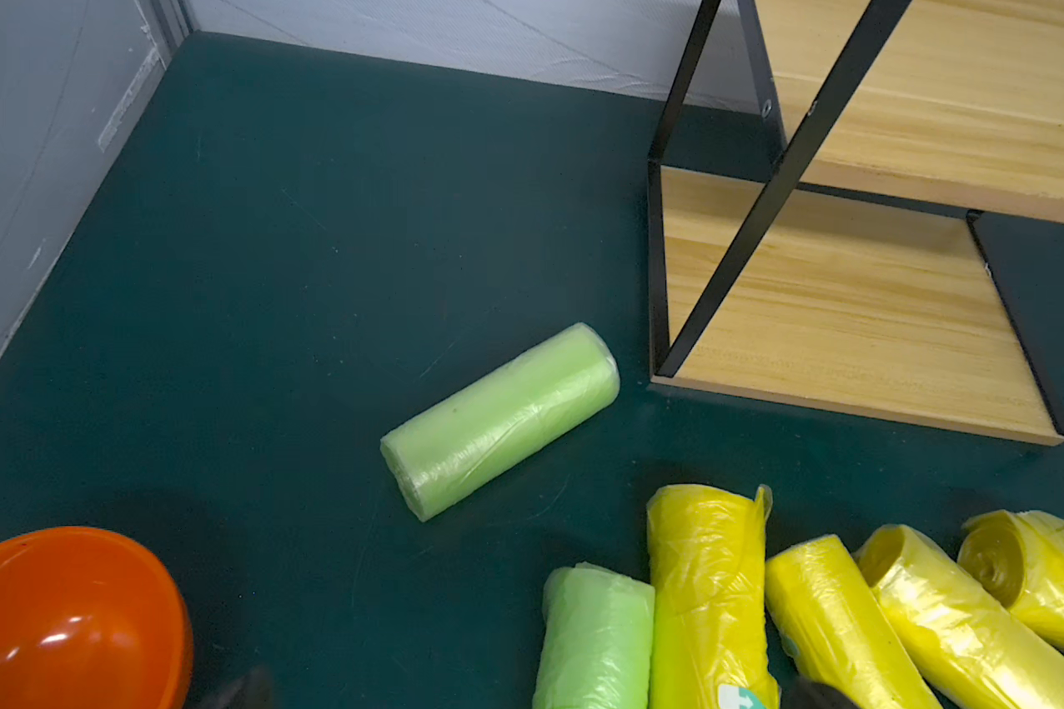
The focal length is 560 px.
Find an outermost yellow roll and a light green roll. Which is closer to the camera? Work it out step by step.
Outermost yellow roll: at (715, 692), depth ≈ 24.3 cm
Light green roll: at (543, 394), depth ≈ 31.3 cm
Compare the depths: 24.3 < 31.3
Closer to the camera: outermost yellow roll
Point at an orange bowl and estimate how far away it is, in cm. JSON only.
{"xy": [20, 686], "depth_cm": 23.8}
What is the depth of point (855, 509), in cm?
34.4
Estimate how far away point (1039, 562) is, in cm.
29.0
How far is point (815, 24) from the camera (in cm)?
27.7
